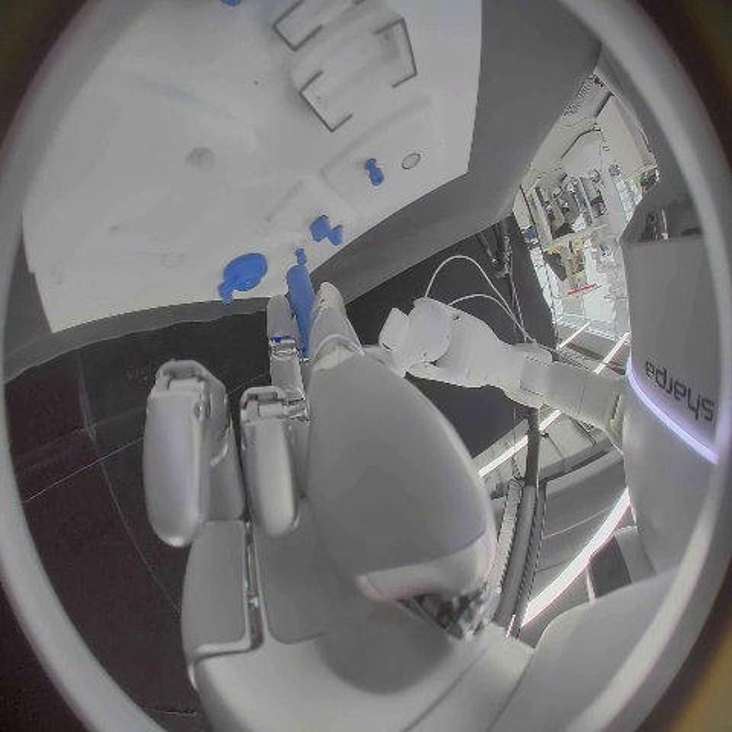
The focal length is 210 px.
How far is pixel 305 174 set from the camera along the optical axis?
15.2cm

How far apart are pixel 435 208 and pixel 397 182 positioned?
154mm

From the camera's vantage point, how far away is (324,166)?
0.152 metres

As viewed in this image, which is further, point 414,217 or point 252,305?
point 252,305

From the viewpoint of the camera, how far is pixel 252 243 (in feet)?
0.675

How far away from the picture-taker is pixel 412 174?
8.06 inches

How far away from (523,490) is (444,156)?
659 millimetres

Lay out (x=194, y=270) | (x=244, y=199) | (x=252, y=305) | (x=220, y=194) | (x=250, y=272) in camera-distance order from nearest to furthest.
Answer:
(x=220, y=194)
(x=244, y=199)
(x=194, y=270)
(x=250, y=272)
(x=252, y=305)

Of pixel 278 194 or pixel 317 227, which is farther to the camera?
pixel 317 227

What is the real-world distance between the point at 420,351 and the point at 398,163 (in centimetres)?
20.4

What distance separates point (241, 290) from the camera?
0.251m

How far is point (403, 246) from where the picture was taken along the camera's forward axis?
1.522ft

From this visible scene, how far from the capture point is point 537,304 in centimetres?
103.5

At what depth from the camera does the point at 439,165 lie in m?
0.201

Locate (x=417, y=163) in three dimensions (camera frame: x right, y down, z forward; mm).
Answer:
(66, -184, 187)

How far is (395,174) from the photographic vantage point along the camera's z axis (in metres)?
0.194

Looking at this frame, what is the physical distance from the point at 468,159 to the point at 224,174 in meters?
0.287

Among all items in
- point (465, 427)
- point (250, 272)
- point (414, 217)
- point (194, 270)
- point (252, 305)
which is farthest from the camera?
point (465, 427)

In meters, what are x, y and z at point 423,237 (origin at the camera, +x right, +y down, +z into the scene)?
(0.157, -0.251, 0.453)

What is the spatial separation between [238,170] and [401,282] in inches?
30.09

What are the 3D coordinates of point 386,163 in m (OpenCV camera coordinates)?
(0.028, -0.165, 0.172)

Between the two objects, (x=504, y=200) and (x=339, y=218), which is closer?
(x=339, y=218)

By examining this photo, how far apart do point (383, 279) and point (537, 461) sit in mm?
715
